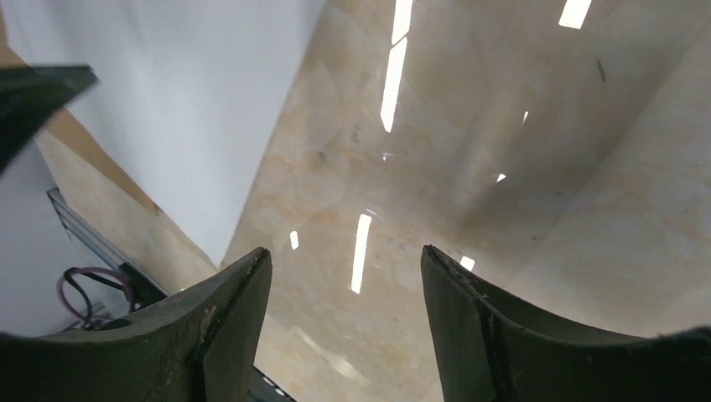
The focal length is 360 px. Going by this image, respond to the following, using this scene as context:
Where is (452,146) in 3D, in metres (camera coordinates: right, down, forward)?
(0.036, -0.021, 0.135)

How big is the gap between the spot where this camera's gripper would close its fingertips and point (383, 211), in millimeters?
33

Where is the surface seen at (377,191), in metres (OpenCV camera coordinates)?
(0.010, -0.006, 0.168)

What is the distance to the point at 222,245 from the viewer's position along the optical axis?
0.292m

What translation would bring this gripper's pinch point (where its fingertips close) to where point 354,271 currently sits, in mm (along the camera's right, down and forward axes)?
(3, 19, 58)

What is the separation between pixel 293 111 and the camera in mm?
175

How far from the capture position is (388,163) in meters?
0.157

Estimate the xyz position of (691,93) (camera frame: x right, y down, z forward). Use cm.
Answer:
(8.5, -2.8, 9.1)

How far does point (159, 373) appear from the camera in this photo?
0.208ft

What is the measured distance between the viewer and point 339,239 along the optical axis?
202mm

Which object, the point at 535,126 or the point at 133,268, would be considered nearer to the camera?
the point at 535,126

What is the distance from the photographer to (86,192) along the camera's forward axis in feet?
1.479

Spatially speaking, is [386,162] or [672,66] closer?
[672,66]

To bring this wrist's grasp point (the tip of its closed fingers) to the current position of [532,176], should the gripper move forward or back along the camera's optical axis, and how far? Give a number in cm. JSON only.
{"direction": "back", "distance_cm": 2.6}

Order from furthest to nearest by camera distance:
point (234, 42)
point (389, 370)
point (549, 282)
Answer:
point (389, 370), point (234, 42), point (549, 282)

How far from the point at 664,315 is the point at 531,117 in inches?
3.16

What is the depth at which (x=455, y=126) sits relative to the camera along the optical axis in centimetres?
13.1

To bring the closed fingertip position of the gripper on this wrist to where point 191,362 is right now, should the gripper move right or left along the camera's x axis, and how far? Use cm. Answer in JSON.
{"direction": "left", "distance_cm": 3.1}

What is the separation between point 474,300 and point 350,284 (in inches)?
5.16

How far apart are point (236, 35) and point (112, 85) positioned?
16.0 cm

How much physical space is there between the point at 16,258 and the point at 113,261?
19.9cm

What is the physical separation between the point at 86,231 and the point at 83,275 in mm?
112

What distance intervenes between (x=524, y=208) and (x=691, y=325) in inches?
2.47

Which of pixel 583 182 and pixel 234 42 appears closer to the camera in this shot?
pixel 583 182

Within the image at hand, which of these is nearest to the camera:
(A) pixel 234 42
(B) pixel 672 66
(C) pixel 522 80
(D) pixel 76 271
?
(B) pixel 672 66

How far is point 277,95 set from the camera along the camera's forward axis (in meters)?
0.176

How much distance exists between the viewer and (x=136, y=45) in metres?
0.229
